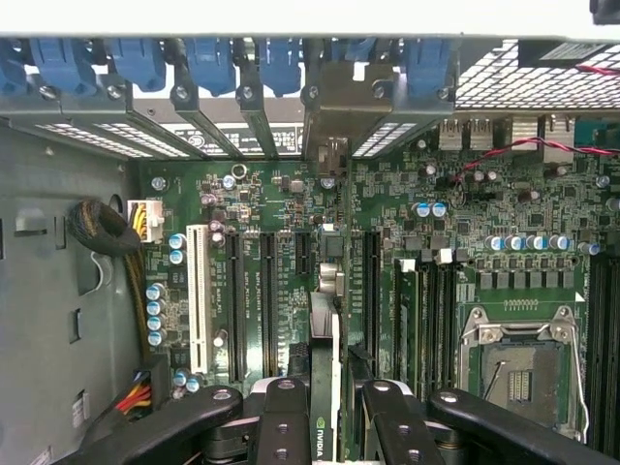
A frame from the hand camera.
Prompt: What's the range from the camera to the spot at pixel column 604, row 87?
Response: 158 millimetres

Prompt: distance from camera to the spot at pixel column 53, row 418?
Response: 155 millimetres

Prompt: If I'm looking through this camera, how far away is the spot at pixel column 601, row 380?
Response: 240 millimetres

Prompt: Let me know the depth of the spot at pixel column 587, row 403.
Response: 240 millimetres

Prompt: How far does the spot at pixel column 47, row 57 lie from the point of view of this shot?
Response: 101 millimetres

